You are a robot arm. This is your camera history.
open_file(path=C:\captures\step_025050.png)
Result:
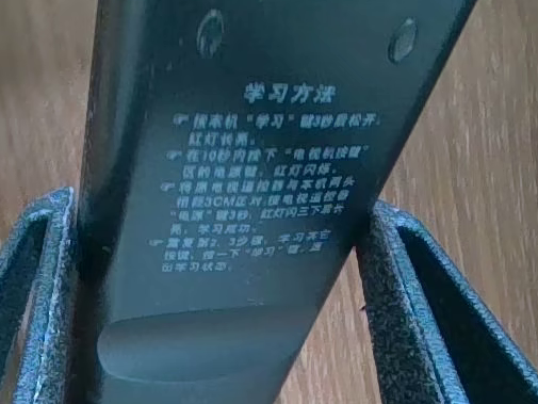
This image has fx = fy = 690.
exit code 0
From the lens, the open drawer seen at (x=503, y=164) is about 21.8 cm away.
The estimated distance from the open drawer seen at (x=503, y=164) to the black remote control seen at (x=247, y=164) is 14.2 cm.
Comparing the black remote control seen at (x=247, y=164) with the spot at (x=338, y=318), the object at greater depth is the spot at (x=338, y=318).
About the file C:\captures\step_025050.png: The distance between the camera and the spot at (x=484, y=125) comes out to 21.7 cm.
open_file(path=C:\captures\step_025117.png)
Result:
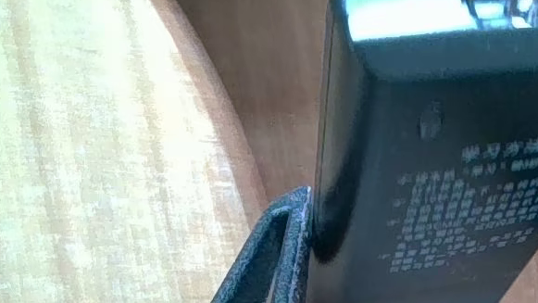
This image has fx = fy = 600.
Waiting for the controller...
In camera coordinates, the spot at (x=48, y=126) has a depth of 15.0 cm.
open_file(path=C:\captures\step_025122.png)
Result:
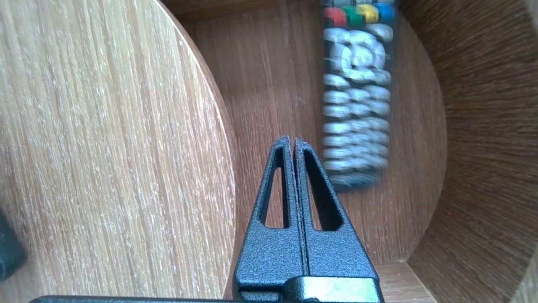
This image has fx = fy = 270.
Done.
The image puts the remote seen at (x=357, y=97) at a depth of 22.8 cm.
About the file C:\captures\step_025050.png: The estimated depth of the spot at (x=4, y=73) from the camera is 20.3 cm.
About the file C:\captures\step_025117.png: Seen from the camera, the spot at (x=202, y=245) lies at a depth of 13.9 cm.
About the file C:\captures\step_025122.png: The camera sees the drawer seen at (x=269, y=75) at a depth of 25.6 cm.
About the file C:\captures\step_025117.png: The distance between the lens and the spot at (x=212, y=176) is 13.9 cm.
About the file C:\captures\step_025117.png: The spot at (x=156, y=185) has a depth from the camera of 14.3 cm.
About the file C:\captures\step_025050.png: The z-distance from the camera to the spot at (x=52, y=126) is 20.6 cm.
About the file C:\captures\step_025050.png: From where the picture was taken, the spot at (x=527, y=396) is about 8.5 cm away.
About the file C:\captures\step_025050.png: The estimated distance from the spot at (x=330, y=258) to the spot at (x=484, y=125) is 11.9 cm.
